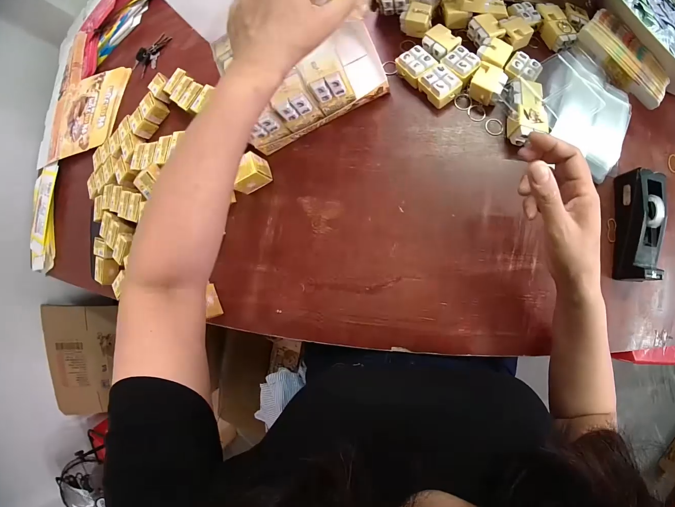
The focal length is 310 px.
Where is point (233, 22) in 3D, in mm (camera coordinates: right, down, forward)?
(-100, -202, 212)

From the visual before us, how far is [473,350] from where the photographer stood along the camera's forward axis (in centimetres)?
36.6

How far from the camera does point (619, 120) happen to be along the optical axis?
0.261 metres

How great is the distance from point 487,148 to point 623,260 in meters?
0.247

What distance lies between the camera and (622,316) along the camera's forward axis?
31.0cm

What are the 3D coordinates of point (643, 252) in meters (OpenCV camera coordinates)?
(0.387, -0.001, 0.256)

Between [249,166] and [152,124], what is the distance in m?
0.295

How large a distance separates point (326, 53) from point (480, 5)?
0.234m

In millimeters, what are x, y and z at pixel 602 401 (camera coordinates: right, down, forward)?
(298, 175, 232)

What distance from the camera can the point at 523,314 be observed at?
34.4 cm

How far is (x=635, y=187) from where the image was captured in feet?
0.838

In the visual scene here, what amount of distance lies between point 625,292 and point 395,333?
34.8 centimetres

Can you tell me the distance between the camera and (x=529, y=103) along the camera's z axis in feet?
1.003

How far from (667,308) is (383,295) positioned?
0.468 m

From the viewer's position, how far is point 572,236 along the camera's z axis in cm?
20.1

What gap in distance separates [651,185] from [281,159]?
519 millimetres

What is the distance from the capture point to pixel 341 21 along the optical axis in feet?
0.742

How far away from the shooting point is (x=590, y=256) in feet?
0.665

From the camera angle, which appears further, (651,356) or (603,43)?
(651,356)
